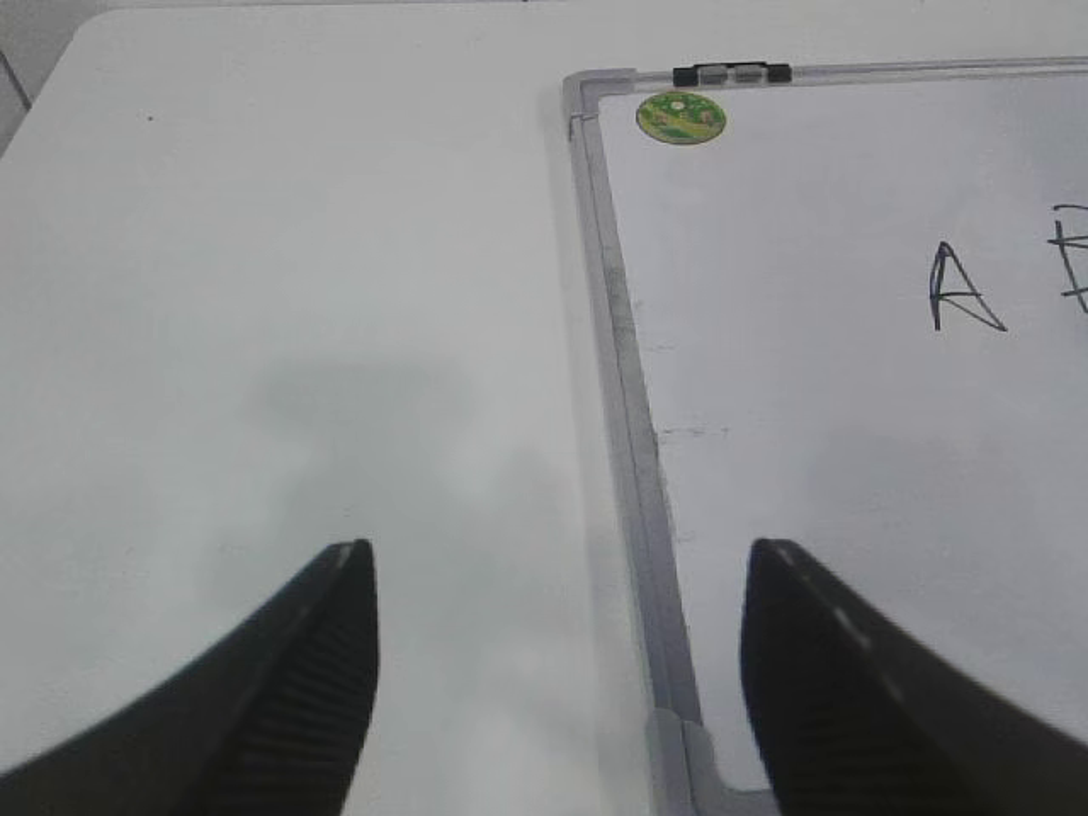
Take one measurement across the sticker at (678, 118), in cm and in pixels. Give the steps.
Physical span ≈ 5.2 cm
Opposite edges: (638, 118), (725, 118)
Apparent span = 725 - 638 = 87 px
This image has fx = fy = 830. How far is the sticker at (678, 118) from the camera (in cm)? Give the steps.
Distance = focal length · physical span / apparent span = 830 · 5.2 / 87 = 49.6 cm
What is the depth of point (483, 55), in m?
0.560
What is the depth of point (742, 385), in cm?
38.2
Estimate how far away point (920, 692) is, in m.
0.079
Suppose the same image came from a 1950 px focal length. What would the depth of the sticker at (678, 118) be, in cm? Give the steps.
Distance = focal length · physical span / apparent span = 1950 · 5.2 / 87 = 116.6 cm
